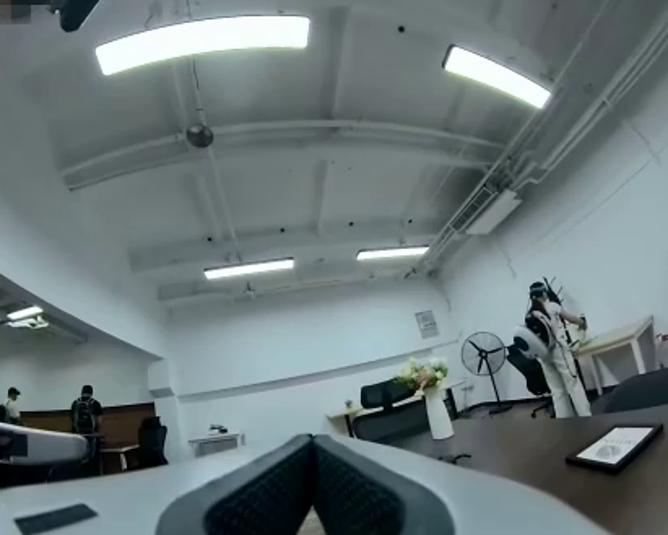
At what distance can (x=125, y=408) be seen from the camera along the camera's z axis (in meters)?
2.69

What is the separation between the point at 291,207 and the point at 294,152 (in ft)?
2.97

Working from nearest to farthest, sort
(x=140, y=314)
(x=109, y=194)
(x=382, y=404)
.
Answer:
(x=382, y=404) < (x=109, y=194) < (x=140, y=314)

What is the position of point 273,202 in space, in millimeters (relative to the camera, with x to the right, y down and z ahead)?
(-731, -815, 2987)

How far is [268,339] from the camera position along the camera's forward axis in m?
3.86

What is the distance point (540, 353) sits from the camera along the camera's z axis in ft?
5.74

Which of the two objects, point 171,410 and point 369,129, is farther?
point 171,410

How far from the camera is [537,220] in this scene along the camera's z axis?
9.393 feet

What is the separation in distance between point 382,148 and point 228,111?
153.4 centimetres

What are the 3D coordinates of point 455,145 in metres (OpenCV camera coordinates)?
(1.488, -1.531, 2.809)

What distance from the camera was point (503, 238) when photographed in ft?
11.33

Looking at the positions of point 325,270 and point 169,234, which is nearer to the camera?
point 169,234

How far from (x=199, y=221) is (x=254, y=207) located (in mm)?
730

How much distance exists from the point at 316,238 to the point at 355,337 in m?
1.84

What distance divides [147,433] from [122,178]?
3192 millimetres

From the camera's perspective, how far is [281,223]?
334.4 centimetres

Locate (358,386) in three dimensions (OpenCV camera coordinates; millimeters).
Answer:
(425, 1956, 3751)

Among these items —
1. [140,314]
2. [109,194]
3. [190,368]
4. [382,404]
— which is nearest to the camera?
[382,404]

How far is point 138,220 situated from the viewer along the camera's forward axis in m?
2.49

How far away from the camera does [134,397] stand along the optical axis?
280.4 centimetres

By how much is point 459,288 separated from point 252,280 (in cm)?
375.9

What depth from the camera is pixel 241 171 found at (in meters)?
2.49
